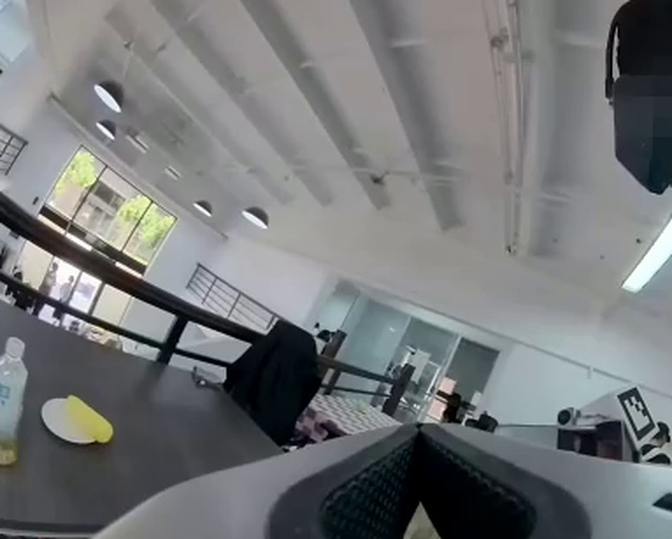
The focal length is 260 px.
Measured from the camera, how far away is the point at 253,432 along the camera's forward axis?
0.633m

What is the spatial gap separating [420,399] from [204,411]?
3.944 meters

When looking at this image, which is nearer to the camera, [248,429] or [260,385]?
[248,429]

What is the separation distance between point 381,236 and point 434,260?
3.218 feet

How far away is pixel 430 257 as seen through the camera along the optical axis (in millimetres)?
3786

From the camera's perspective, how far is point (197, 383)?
77.8 cm

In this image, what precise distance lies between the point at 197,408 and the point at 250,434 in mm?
150

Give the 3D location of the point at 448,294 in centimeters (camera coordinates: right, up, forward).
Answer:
(156.2, -33.8, 349.6)

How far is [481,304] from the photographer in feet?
10.528

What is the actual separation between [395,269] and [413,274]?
0.956 ft

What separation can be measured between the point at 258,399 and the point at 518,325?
325.3 cm

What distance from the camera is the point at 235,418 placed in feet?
2.213

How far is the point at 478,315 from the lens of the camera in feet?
10.449

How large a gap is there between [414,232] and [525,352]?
2430mm

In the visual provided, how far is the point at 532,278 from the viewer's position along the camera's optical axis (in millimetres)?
2987

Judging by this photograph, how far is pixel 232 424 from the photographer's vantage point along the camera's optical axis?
2.080 ft

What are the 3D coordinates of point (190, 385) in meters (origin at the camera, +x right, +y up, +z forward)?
(-0.444, -0.322, 0.745)

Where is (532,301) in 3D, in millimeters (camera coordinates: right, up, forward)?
(2605, -395, 2892)

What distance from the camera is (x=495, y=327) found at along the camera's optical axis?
118.43 inches
